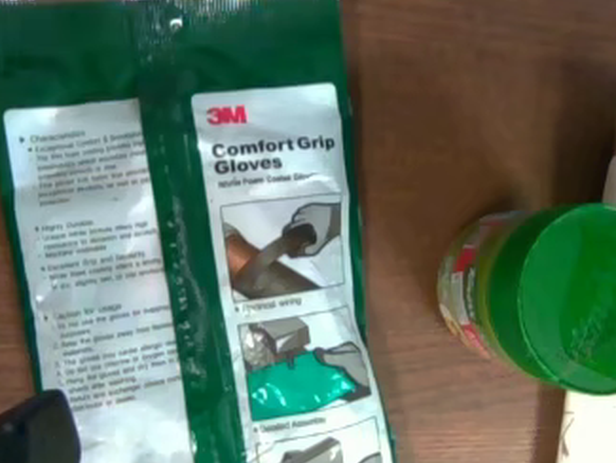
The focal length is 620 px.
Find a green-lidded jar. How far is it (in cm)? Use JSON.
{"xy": [560, 277], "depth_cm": 20.6}
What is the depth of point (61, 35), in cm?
23.8
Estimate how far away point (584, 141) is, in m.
0.308
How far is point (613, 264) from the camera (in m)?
0.211
